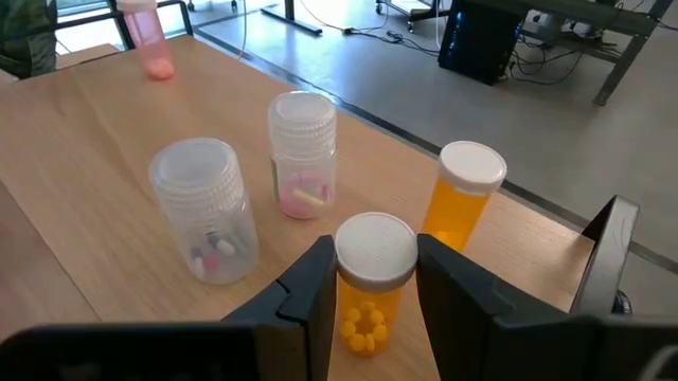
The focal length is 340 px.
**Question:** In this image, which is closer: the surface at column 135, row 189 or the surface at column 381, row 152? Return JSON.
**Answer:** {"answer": "surface at column 135, row 189"}

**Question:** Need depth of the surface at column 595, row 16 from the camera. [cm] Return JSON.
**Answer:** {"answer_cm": 205.0}

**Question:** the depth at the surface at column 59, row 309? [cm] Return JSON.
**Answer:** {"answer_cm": 14.6}

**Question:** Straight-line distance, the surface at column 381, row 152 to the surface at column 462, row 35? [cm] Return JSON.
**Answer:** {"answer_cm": 251.7}

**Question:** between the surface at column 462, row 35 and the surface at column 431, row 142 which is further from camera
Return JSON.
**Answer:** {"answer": "surface at column 462, row 35"}

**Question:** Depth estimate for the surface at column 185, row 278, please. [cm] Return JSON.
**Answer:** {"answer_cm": 15.8}

